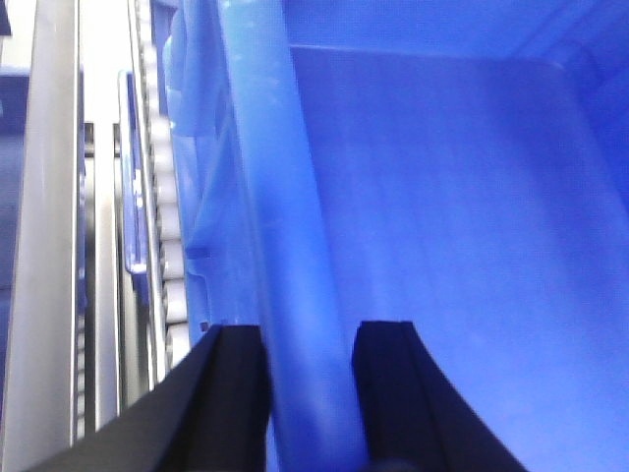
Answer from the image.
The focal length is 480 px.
Question: Hey, which is nearer the camera, point (186, 359) or point (382, 311)? Use a full sentence.
Answer: Looking at point (186, 359) and point (382, 311), what sits nearer the lens is point (186, 359).

Question: Is a roller strip in the frame? Yes or no?
Answer: Yes.

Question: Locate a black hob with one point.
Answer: I can't spot any black hob.

